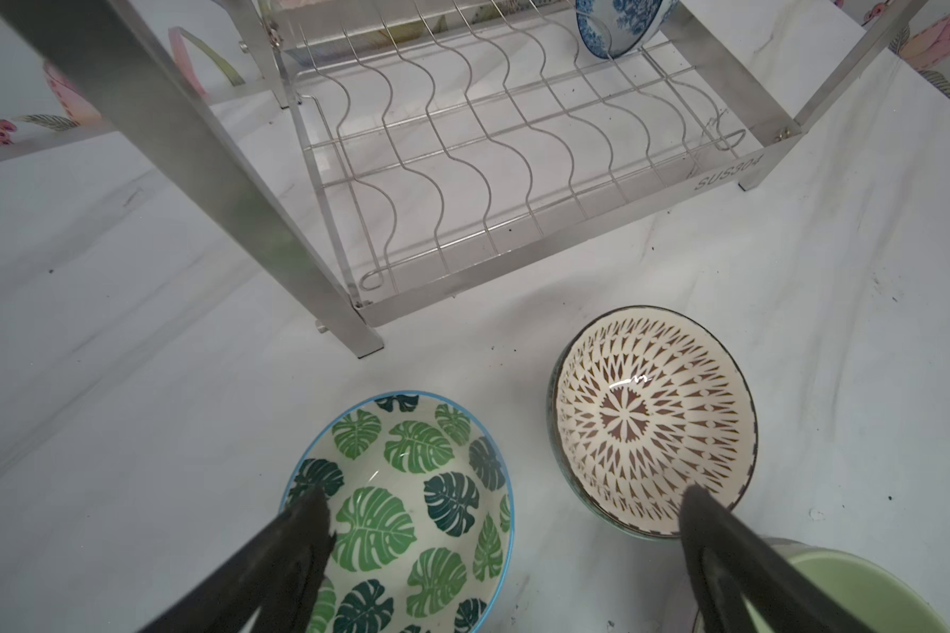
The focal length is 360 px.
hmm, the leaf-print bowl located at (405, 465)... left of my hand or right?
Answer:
Looks like left.
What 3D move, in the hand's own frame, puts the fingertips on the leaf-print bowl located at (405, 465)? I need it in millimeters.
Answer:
The fingertips will meet the leaf-print bowl located at (405, 465) after a gripper-frame move of 63 mm to the left, 106 mm down and 106 mm forward.
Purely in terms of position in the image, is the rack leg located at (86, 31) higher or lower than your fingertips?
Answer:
In the image, the rack leg located at (86, 31) appears higher than the fingertips.
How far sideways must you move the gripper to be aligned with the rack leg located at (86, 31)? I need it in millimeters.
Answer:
For the rack leg located at (86, 31): 89 mm to the left.
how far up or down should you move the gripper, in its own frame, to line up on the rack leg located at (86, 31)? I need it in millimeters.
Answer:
That's 103 mm up, gripper frame.
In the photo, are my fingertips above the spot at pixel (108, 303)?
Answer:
No.
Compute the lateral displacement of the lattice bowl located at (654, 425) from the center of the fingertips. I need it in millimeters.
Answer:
104 mm to the right, more or less.
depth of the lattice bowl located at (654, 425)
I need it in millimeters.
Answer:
I'd estimate 244 mm.
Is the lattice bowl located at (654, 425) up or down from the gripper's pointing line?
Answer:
In the gripper's own frame, the vertical direction toward the lattice bowl located at (654, 425) is down.
